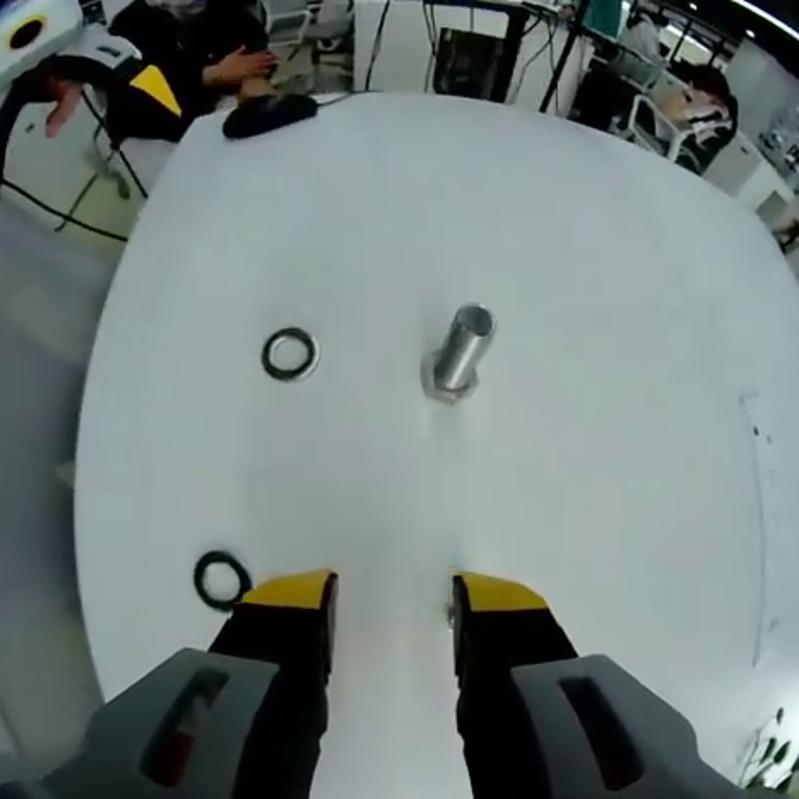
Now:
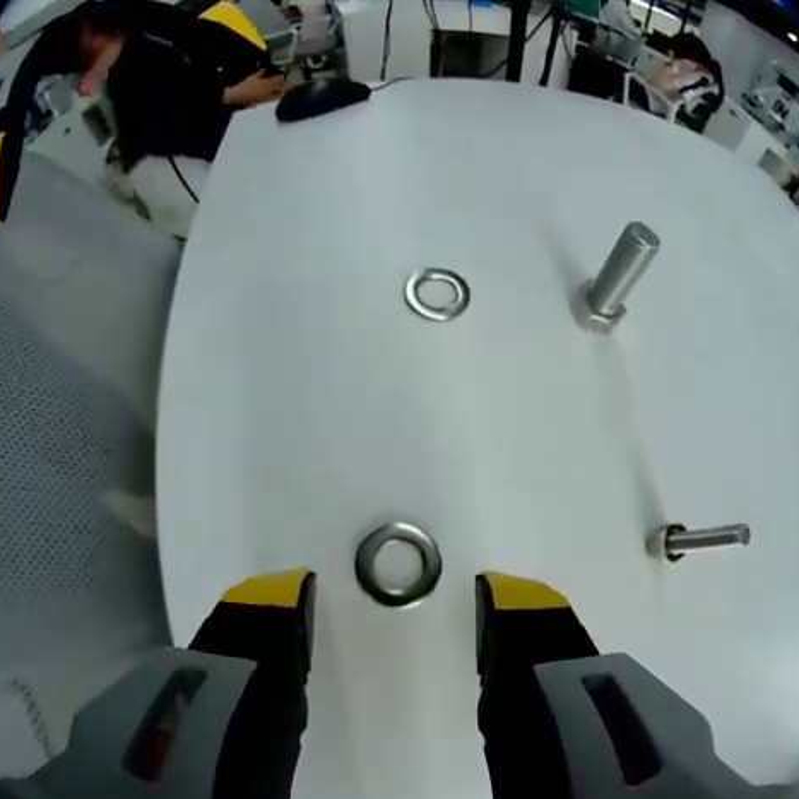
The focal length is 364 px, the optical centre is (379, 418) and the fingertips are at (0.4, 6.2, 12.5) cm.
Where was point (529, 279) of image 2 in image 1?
[386, 342]
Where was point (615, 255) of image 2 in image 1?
[451, 338]
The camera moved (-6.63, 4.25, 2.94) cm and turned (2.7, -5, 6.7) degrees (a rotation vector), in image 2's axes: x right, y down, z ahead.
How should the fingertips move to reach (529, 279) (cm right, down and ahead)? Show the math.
In image 1: (386, 342)
Lens distortion: too large to triangulate
Depth by eye ≈ 18.3 cm
Right of the camera ≈ 8.5 cm
Down from the camera ≈ -7.9 cm
From the fingertips = (right, down, depth) − fingertips = (8.5, -7.9, 18.3) − (0.4, 6.2, 12.5) = (8.1, -14.1, 5.8) cm
Is that point where the fingertips would close? no
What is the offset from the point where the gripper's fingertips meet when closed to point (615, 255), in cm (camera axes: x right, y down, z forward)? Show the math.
In image 1: (451, 338)
Lens distortion: too large to triangulate
Depth by eye ≈ 13.2 cm
Right of the camera ≈ 11.1 cm
Down from the camera ≈ -7.7 cm
From the fingertips = (right, down, depth) − fingertips = (11.1, -7.7, 13.2) − (0.4, 6.2, 12.5) = (10.7, -13.9, 0.7) cm
Is that point where the fingertips would close? no
